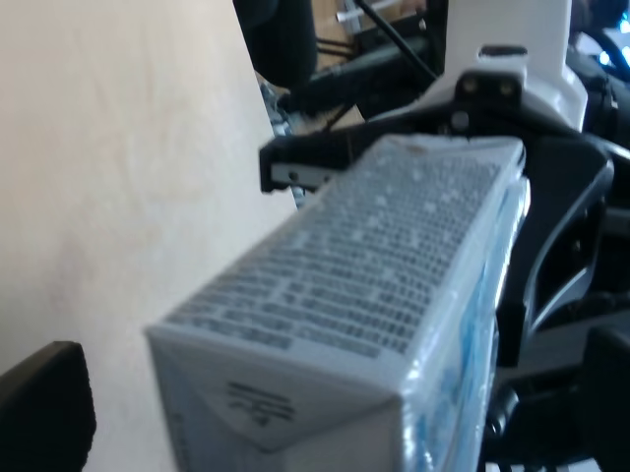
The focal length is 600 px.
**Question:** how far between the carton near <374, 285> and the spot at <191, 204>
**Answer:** 45 cm

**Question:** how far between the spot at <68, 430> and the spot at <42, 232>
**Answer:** 27 cm

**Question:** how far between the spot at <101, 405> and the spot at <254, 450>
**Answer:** 32 cm

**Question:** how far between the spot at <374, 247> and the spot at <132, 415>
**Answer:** 35 cm

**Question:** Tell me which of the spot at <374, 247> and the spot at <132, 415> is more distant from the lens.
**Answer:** The spot at <132, 415>

